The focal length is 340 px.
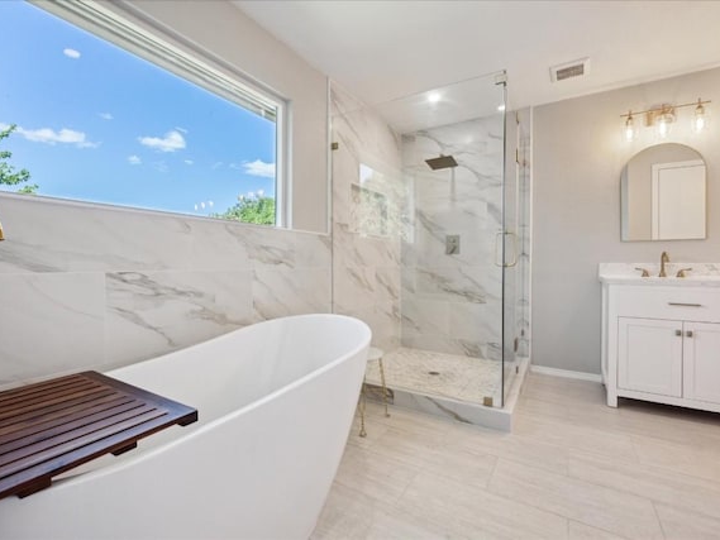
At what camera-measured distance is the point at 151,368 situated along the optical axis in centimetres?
127

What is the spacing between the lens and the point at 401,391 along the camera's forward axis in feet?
7.76

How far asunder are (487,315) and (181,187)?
255 cm

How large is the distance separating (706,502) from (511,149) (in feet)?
7.68

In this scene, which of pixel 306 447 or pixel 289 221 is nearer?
pixel 306 447

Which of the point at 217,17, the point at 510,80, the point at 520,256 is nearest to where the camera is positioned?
the point at 217,17

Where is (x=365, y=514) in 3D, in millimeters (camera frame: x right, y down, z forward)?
(19, 977, 1365)

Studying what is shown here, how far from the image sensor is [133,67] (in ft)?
5.14

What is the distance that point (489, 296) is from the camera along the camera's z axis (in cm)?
301

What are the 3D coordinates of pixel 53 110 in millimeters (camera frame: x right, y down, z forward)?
(-1186, -617, 1310)

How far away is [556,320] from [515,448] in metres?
1.55

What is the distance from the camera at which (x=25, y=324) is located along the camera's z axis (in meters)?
1.15

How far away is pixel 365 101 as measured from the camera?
302 cm

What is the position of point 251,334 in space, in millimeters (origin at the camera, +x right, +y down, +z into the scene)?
(-557, 330, 1739)

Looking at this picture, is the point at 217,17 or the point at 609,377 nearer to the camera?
the point at 217,17

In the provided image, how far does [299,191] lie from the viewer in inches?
91.5

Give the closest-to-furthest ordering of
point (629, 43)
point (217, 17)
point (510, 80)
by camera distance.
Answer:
point (217, 17), point (629, 43), point (510, 80)

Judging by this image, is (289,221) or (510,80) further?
(510,80)

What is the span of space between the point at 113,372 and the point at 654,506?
216cm

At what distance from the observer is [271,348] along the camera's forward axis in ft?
5.97

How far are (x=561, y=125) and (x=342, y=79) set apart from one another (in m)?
1.90

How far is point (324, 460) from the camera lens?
1150 mm

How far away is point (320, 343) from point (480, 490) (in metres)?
1.00
